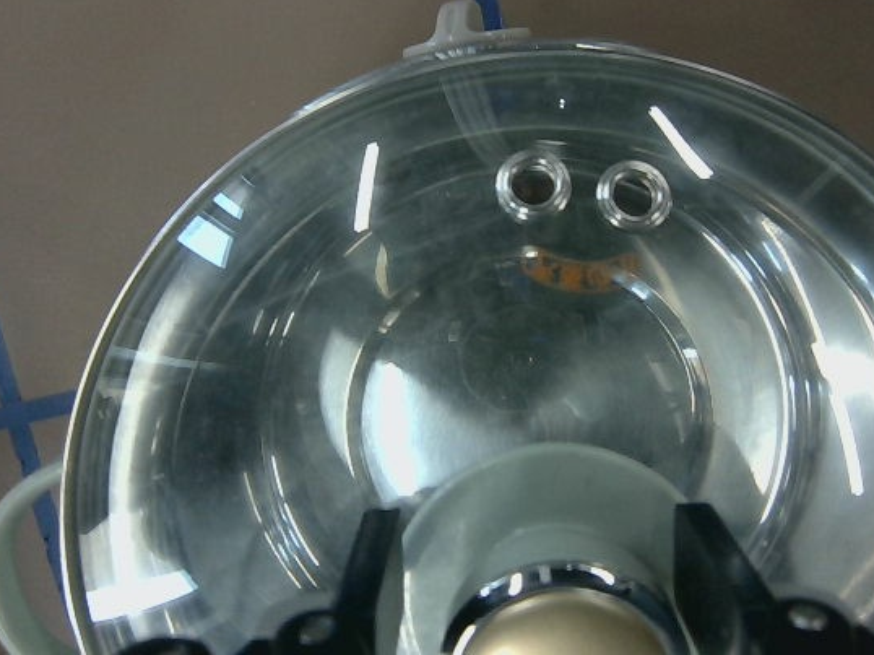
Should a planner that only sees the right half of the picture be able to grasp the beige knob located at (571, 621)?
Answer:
yes
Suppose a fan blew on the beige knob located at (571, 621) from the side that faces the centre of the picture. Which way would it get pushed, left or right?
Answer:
right
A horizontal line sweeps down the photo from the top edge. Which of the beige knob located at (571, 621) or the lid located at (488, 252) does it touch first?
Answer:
the lid
